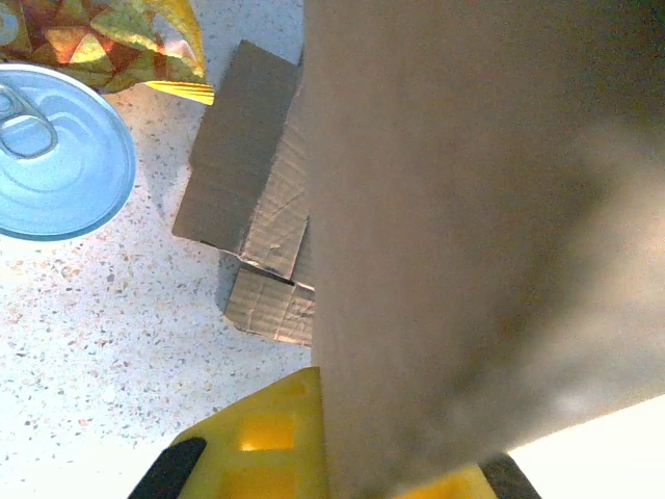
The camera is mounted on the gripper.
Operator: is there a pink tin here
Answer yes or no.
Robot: no
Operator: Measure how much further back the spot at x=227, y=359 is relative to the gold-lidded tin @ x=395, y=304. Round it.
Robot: not in the image
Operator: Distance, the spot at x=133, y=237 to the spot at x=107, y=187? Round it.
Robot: approx. 3 inches
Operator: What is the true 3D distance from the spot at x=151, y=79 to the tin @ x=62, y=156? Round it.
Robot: approx. 3 inches
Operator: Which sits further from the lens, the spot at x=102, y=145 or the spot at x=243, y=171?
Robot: the spot at x=243, y=171
